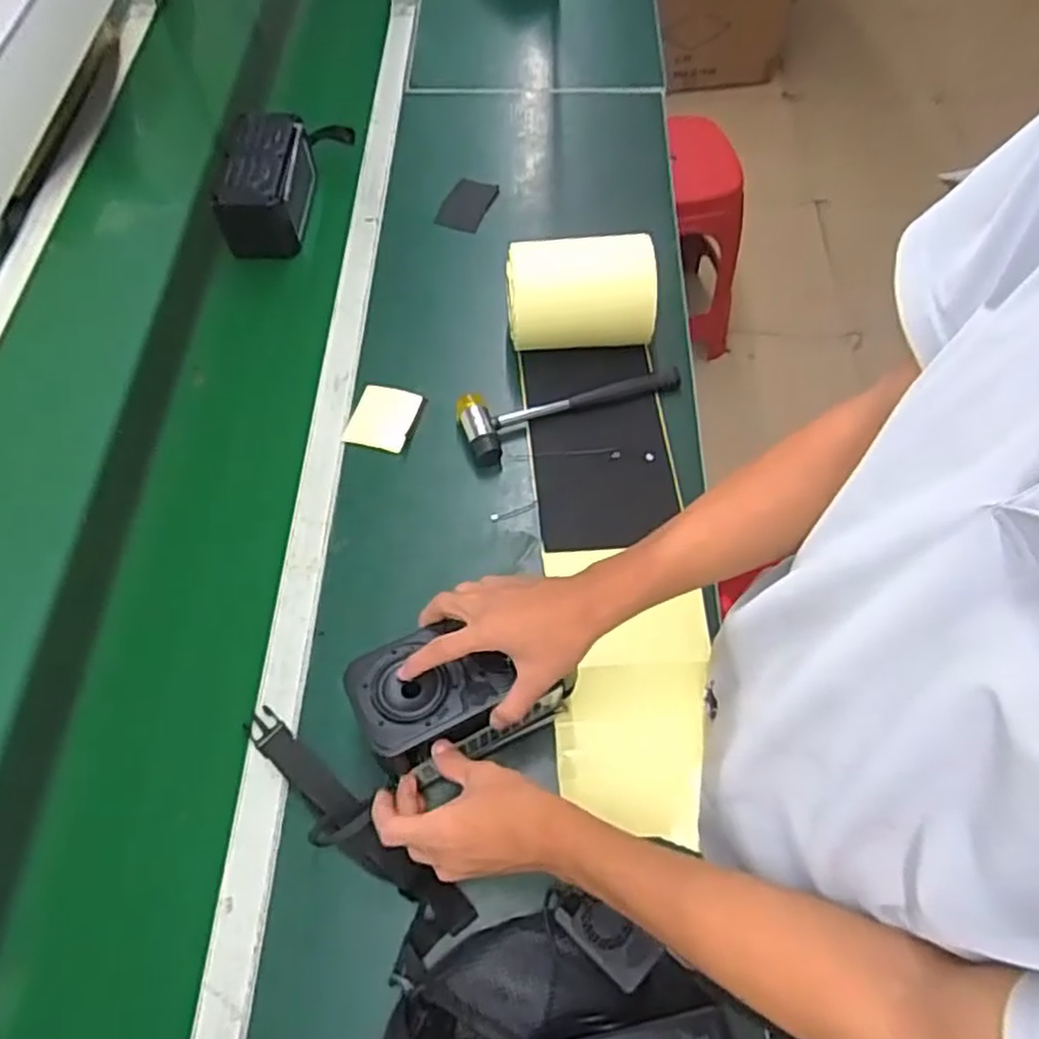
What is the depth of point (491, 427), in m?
0.797
